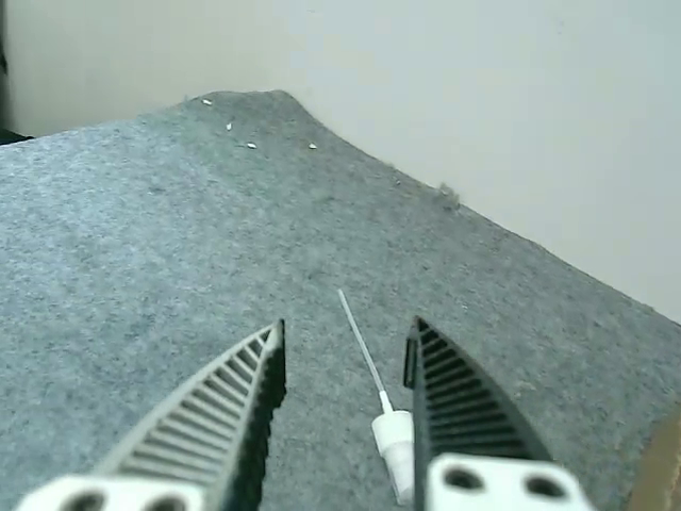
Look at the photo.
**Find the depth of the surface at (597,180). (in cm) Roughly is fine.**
42

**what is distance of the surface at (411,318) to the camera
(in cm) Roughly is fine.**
35

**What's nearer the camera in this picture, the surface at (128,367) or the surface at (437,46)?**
surface at (128,367)

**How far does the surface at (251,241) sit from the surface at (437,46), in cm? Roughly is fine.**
26

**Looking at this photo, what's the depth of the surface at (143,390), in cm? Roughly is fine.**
26

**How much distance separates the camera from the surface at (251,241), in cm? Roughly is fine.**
37

